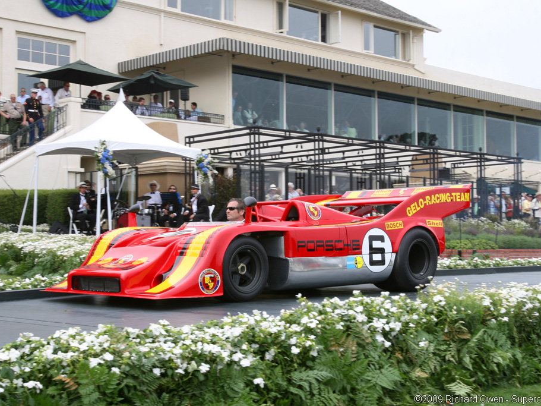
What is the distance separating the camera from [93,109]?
70.5 feet

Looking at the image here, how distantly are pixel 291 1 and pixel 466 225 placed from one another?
1627 cm

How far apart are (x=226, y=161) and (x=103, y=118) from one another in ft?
19.7

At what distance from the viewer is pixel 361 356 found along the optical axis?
14.3 ft

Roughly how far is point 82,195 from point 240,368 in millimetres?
13578

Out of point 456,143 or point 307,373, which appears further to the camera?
point 456,143

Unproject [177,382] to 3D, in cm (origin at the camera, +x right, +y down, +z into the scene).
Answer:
(-53, 102, 367)

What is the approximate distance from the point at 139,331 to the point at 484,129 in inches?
1442

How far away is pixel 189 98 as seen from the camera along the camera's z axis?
89.1 ft

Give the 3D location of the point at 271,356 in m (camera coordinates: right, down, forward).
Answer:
(0.01, 0.98, 4.12)

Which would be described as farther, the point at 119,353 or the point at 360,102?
the point at 360,102

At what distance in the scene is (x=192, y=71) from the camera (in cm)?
2704

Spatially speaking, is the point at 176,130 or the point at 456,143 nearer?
the point at 176,130

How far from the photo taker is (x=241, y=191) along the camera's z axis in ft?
59.3

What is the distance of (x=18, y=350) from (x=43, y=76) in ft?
62.7

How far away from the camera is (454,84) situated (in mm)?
35029

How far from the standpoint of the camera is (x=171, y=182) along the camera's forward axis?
2000cm

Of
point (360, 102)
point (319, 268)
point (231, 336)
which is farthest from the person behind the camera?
point (360, 102)

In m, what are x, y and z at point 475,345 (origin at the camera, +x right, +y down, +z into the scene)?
(1.56, 1.08, 4.93)

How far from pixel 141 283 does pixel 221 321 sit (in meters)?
2.43

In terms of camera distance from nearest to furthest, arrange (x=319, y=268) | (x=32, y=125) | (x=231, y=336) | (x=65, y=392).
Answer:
1. (x=65, y=392)
2. (x=231, y=336)
3. (x=319, y=268)
4. (x=32, y=125)

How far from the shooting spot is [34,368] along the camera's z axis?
3457mm

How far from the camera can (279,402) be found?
12.8 feet
